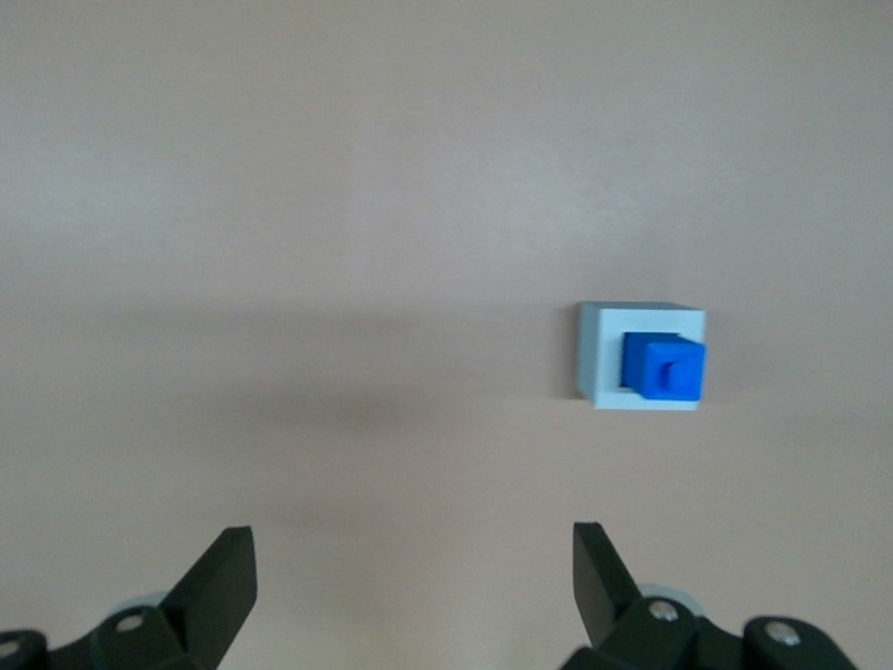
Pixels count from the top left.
- Would you say the blue block located at [662, 369] is left or right of the gripper?
A. left B. right
- B.
- Tell me how much farther the gripper must advance to line up with the blue block located at [662, 369].
A. 0.56 m B. 0.27 m C. 2.49 m D. 1.18 m
- B.
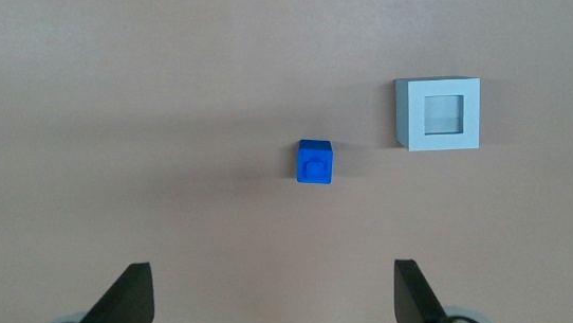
- Would you say the blue block located at [315, 154] is left or right of the gripper?
A. right B. left
- A.
- Tell me how much farther the gripper must advance to line up with the blue block located at [315, 154].
A. 0.70 m B. 0.38 m
- B.
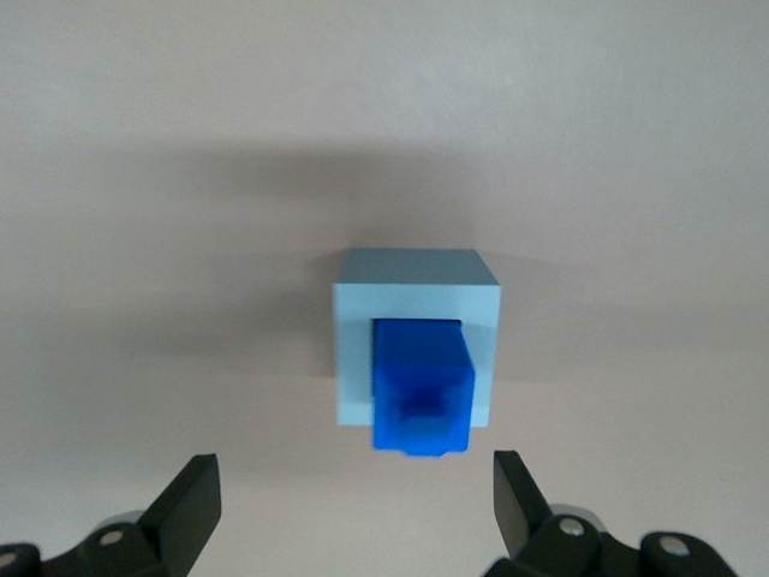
- Would you say the blue block located at [423, 367] is left or right of the gripper?
A. right B. left
- A.
- Tell me how much farther the gripper must advance to line up with the blue block located at [423, 367].
A. 0.01 m B. 0.06 m C. 0.03 m D. 0.02 m
- B.
